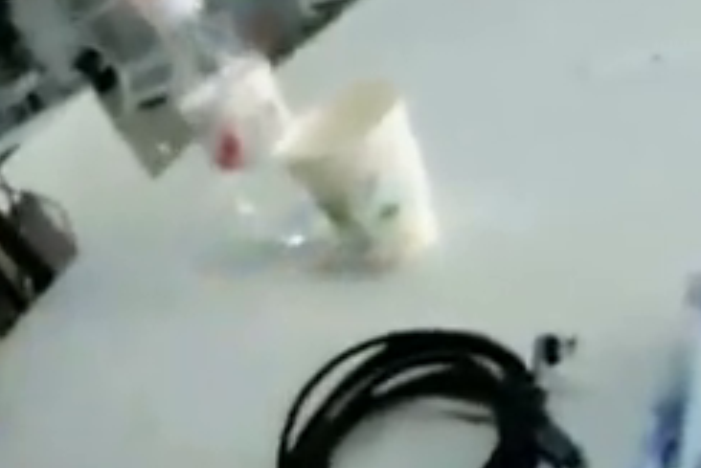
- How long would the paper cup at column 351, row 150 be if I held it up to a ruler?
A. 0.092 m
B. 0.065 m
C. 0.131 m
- A
